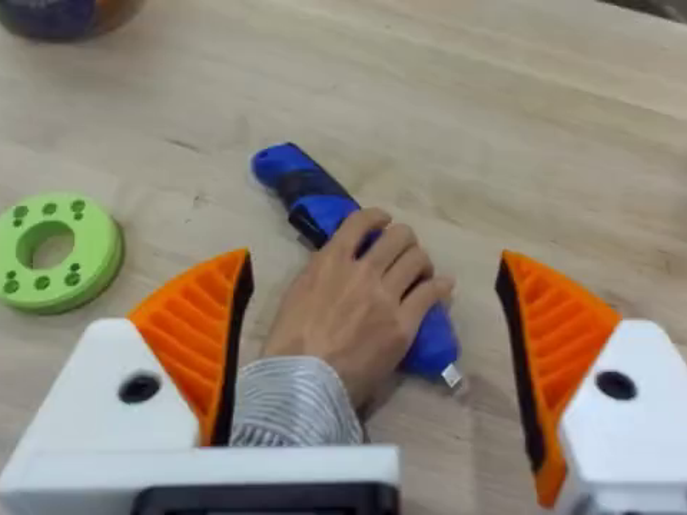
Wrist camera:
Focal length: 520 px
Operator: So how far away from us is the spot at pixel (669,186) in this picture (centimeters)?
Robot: approximately 39.0 centimeters
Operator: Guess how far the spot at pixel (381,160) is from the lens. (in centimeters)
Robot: approximately 38.8 centimeters
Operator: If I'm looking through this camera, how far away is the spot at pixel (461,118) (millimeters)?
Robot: approximately 387 millimeters
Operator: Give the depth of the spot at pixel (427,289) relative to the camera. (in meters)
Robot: approximately 0.341 meters
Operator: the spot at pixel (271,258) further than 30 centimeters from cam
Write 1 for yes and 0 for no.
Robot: 1
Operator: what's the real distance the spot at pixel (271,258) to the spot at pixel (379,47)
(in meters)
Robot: approximately 0.176 meters
